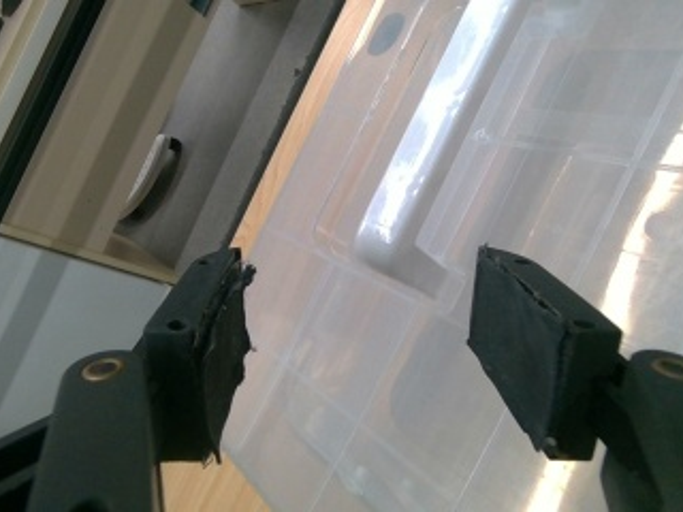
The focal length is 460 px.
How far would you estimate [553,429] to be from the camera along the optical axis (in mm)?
79

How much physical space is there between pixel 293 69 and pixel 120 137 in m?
0.635

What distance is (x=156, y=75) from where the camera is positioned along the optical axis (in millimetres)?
1314

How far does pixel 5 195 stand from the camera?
0.861 m

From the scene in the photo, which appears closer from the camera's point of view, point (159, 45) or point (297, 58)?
point (159, 45)

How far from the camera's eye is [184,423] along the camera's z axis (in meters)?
0.075

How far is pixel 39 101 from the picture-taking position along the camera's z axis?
2.821ft

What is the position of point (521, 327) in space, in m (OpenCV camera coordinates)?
(0.033, 0.013, 0.088)

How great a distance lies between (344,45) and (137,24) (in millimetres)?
1017

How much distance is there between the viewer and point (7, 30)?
3.764 ft

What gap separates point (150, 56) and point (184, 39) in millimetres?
122

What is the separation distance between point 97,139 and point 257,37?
2.786 ft

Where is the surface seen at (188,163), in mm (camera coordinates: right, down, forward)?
(-614, -372, 1818)

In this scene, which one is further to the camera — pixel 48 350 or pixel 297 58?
pixel 297 58

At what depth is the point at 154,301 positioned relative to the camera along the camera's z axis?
4.849 feet

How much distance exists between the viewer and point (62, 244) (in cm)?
125.8

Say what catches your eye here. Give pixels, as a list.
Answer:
- white handle [413,161]
